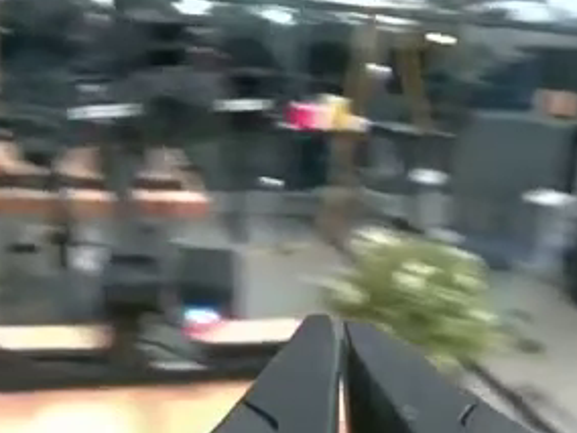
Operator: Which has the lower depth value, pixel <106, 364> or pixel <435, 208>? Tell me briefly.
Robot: Pixel <106, 364> is nearer.
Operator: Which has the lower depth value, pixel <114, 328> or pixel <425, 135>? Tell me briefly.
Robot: Pixel <114, 328> is nearer.
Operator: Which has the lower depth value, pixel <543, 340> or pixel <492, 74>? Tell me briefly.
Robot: Pixel <543, 340> is nearer.
